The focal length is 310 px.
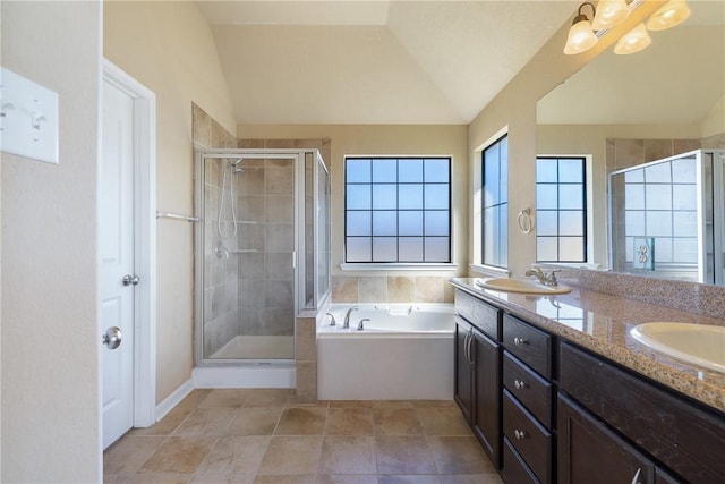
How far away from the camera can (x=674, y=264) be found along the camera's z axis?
3.94 feet

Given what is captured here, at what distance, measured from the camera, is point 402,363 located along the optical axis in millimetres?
2205

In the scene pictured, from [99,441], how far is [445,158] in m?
3.39

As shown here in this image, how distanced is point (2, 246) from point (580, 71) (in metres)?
2.25

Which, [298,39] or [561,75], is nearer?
[561,75]

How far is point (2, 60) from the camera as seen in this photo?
378mm

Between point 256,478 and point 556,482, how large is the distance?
4.27 feet

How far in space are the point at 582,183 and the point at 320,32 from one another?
2.35m

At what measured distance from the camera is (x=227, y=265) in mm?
2785

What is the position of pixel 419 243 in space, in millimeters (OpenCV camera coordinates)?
(630, 12, 3408)

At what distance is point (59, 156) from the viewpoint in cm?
43

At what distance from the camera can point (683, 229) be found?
116cm

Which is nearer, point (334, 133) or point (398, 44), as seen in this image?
point (398, 44)

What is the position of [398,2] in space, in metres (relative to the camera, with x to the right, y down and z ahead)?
(0.27, -1.80, 2.32)

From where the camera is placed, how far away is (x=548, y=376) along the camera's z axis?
1.05m

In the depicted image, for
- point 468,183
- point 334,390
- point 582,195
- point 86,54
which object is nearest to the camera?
point 86,54

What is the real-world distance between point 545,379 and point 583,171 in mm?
1159

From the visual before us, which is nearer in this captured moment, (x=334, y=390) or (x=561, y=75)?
(x=561, y=75)

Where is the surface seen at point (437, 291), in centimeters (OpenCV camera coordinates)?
(79, 52, 324)

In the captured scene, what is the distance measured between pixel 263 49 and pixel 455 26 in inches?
65.0

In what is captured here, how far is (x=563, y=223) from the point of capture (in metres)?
1.81

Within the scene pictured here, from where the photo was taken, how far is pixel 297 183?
8.51 ft

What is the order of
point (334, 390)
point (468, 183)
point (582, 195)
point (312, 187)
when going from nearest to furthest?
point (582, 195), point (334, 390), point (312, 187), point (468, 183)
